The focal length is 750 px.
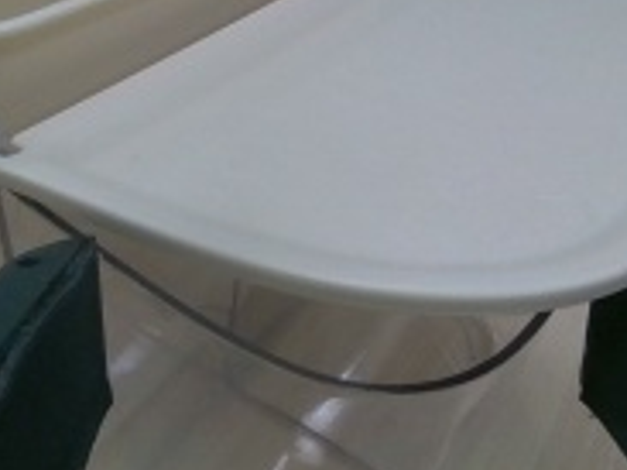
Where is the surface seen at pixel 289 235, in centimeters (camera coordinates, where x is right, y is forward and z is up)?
(-0.3, 8.4, 0.0)

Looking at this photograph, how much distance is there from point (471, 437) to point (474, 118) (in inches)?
5.81

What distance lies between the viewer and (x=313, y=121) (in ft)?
0.35

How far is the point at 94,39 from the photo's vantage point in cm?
11.3

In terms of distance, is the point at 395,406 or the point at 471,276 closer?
the point at 471,276

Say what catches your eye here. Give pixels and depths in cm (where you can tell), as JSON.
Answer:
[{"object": "thin wire", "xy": [303, 375]}, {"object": "bin", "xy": [63, 32], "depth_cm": 11.1}]

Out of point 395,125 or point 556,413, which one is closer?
point 395,125

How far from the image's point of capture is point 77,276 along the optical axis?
3.36 inches

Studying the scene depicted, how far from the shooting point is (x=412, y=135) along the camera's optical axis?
0.10 meters

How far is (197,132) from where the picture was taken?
99mm

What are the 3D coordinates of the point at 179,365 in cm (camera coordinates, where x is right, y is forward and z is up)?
(-4.3, 23.5, -4.1)

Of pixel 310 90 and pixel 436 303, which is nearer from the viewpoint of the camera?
pixel 436 303

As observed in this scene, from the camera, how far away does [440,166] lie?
97 mm

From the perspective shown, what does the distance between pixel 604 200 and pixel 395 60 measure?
5.3cm

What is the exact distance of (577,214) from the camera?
90 millimetres

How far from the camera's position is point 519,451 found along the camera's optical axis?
0.23m
